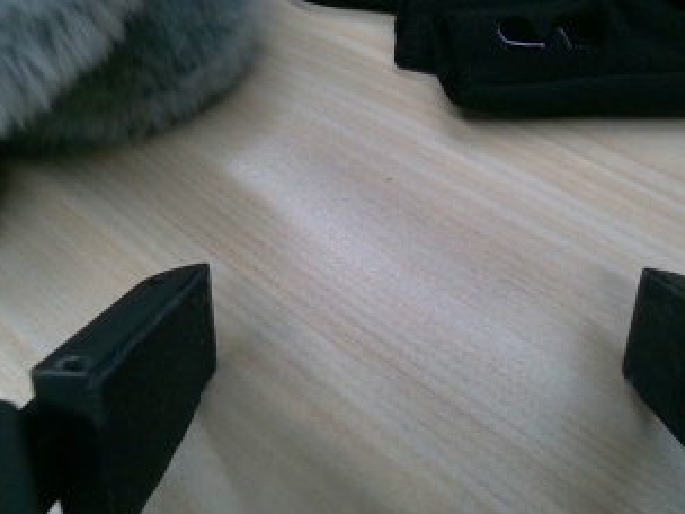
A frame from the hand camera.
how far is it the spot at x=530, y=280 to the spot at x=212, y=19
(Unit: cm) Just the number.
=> 10.0
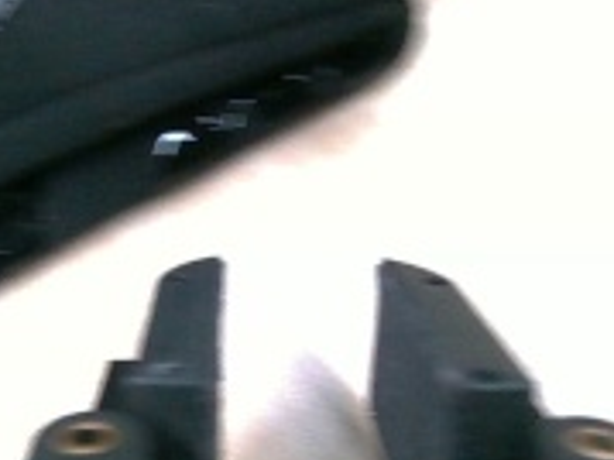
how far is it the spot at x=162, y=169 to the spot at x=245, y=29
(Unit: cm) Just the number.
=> 3.7
